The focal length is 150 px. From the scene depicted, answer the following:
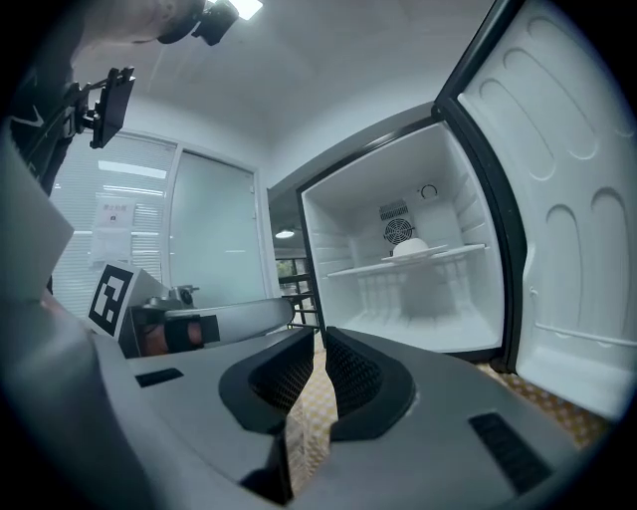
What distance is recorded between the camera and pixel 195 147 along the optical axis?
1.046 m

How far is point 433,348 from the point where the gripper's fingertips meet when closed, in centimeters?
27.7

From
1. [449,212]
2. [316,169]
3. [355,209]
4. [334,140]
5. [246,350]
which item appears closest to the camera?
[246,350]

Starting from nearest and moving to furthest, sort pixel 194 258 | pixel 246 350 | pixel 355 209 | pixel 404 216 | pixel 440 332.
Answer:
pixel 246 350 → pixel 440 332 → pixel 404 216 → pixel 355 209 → pixel 194 258

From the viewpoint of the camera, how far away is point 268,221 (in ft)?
5.447

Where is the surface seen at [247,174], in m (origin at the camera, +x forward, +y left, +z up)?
(1.561, 0.844, 0.945)

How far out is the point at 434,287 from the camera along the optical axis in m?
0.371

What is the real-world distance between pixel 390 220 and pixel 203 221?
4.691 ft

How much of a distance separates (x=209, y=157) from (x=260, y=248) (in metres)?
1.114

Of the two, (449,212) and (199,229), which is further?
(199,229)

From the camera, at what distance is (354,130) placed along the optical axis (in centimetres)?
114.1

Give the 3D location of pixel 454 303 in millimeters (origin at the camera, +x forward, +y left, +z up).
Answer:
(330, -382, -137)

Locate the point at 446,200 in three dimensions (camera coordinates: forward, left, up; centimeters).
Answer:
(33.5, -35.7, 15.2)

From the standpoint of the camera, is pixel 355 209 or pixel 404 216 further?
pixel 355 209

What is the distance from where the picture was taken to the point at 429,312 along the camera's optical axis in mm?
363

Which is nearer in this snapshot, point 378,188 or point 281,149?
point 378,188

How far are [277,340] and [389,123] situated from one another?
1.660m

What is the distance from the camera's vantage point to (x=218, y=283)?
115.2 centimetres

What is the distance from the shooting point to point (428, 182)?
362 millimetres

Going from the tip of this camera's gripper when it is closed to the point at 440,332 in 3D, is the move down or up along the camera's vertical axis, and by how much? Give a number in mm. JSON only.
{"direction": "down", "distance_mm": 114}

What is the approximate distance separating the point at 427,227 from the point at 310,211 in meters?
0.341

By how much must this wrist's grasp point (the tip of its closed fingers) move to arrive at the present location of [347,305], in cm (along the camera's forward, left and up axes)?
(33.6, -9.5, -10.1)

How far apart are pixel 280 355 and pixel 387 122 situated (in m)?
1.653

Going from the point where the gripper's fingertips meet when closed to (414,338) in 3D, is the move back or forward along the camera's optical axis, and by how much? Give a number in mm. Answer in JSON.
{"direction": "forward", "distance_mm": 166}

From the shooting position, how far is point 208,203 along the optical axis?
3.857ft

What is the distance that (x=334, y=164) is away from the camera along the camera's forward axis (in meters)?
0.330

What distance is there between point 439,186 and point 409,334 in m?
0.405
